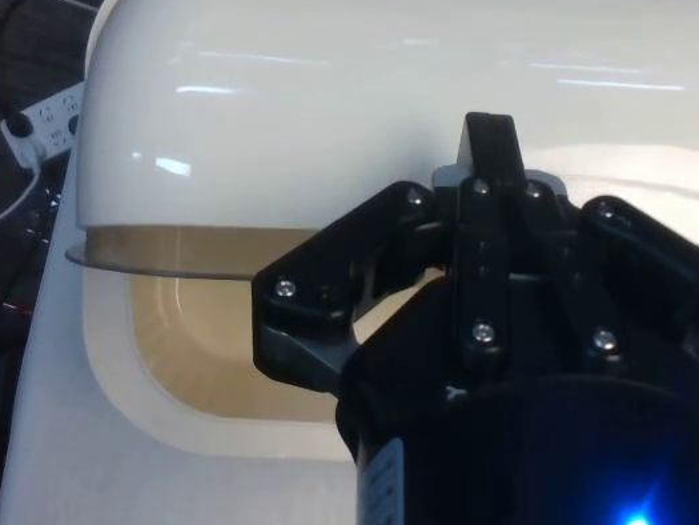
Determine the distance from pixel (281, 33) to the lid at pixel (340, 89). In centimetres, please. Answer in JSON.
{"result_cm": 3.0}
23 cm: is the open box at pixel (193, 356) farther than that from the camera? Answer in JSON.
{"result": true}
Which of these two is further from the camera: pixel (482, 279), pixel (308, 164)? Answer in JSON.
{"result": "pixel (308, 164)"}
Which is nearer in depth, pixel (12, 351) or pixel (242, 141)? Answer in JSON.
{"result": "pixel (242, 141)"}
